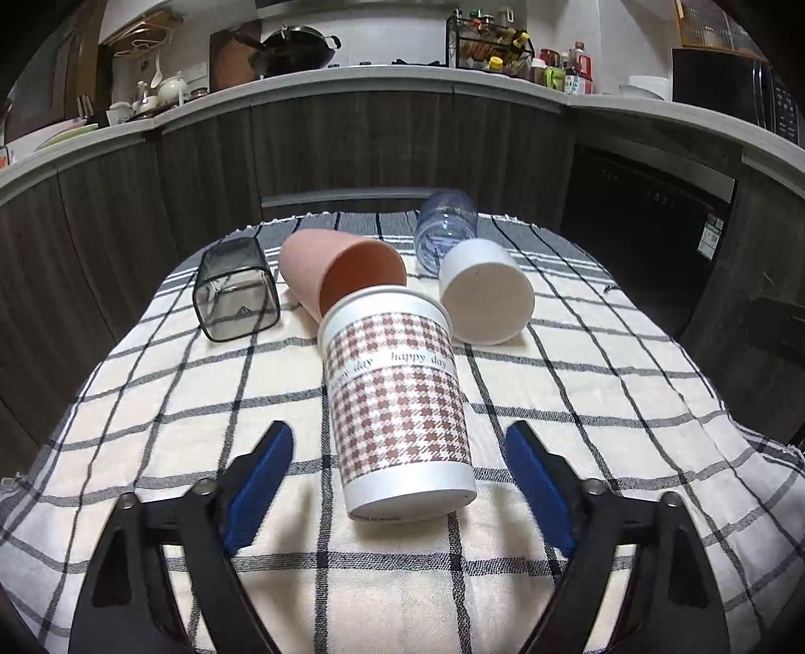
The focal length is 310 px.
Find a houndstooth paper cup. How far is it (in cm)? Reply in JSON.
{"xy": [398, 425], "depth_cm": 10.4}
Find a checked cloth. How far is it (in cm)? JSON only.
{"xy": [608, 391], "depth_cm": 18.4}
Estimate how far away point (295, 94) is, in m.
0.634
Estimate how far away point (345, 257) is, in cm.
22.3
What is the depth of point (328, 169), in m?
0.801
